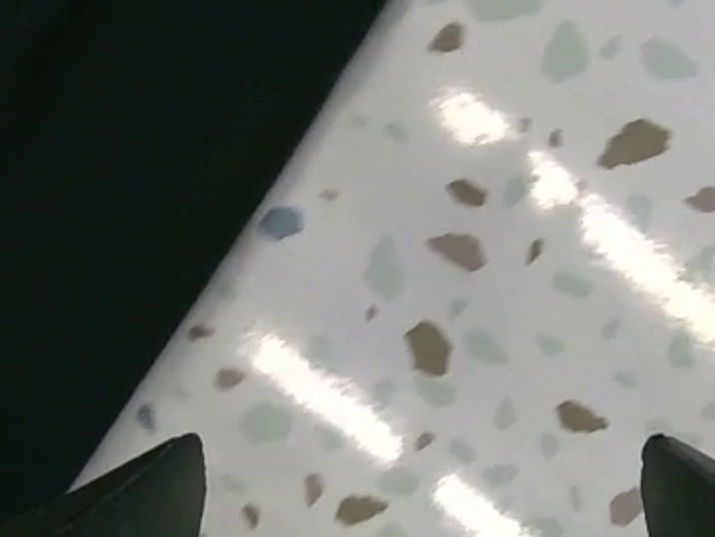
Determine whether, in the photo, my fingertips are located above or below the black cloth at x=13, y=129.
below
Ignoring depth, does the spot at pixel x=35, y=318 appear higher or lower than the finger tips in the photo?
higher
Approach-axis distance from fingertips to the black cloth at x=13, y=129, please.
6.3 inches
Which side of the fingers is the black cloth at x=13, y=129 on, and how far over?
left: 5.8 inches
